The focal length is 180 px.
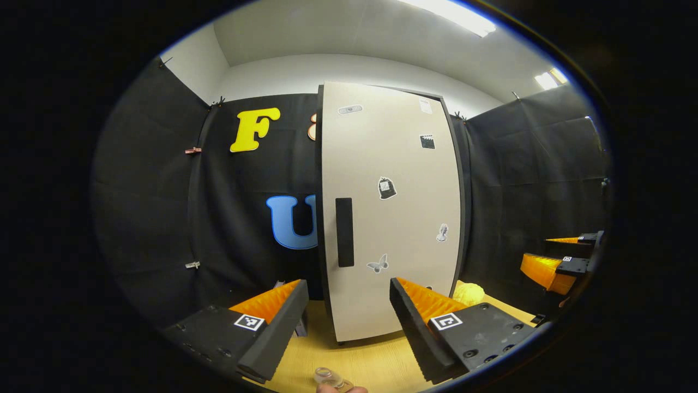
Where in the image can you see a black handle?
[344, 232]

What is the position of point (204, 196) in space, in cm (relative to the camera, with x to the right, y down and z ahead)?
(-79.3, -1.4, 73.2)

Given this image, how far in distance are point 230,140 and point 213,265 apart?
82.0 cm

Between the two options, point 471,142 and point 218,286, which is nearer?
point 218,286

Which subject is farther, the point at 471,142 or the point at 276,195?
the point at 471,142

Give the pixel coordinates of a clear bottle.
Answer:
(327, 375)

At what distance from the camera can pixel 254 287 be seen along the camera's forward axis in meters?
0.772

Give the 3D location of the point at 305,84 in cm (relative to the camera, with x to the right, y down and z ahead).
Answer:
(-27.6, -86.2, 91.2)

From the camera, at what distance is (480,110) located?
1.046 meters

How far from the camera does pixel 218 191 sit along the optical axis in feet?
2.467

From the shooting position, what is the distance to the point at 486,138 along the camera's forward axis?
0.893m

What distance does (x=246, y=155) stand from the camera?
0.796 meters

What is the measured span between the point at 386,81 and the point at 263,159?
1.041 metres

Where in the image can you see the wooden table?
(371,360)

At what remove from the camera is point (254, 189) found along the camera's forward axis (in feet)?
2.610

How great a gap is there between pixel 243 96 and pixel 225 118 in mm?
224

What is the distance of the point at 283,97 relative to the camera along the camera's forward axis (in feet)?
2.813

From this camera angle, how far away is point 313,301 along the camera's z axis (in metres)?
0.781

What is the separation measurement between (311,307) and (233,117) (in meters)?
1.292
